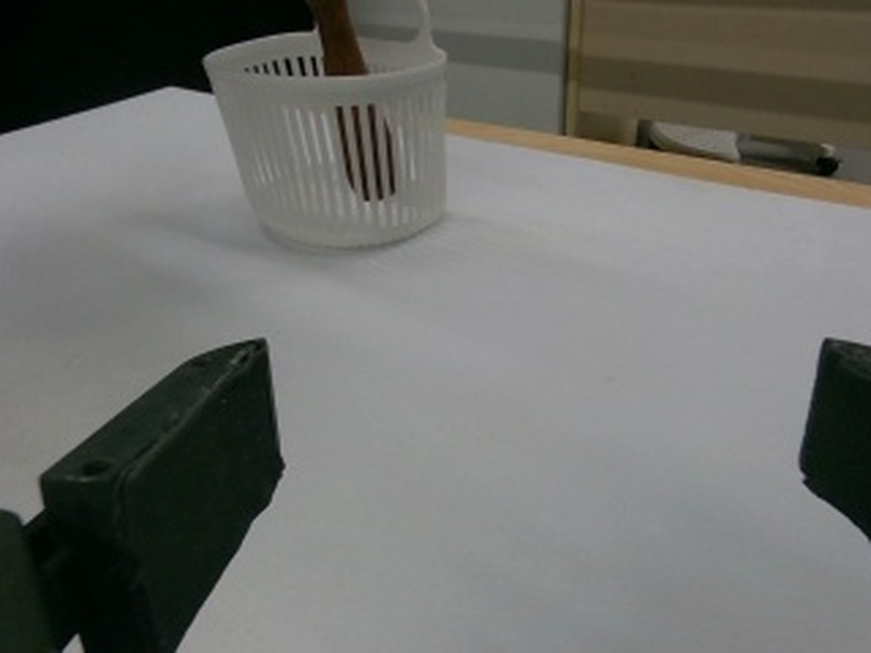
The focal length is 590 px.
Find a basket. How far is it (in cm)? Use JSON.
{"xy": [336, 137], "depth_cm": 29.6}
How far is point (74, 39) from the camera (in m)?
0.823
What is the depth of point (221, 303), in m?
0.299
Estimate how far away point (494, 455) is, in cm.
21.5
